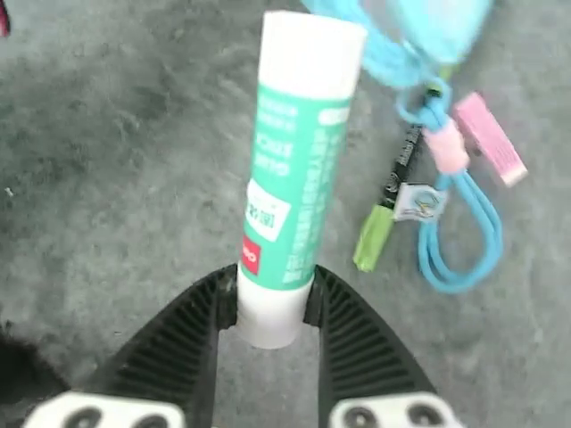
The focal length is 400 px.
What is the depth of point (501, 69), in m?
0.254
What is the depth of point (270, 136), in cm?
9.1
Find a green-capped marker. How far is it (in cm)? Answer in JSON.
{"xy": [390, 209], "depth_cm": 24.4}
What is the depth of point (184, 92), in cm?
22.9
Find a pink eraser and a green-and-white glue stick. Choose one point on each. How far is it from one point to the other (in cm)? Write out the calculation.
Pink eraser: at (488, 139), depth ≈ 24.8 cm
Green-and-white glue stick: at (292, 174), depth ≈ 9.3 cm
Offset across the image ≈ 12.6 cm
Depth offset = 24.8 − 9.3 = 15.5 cm
Distance = √(offset across the image² + depth offset²) = √(12.6² + 15.5²) = 20.0 cm
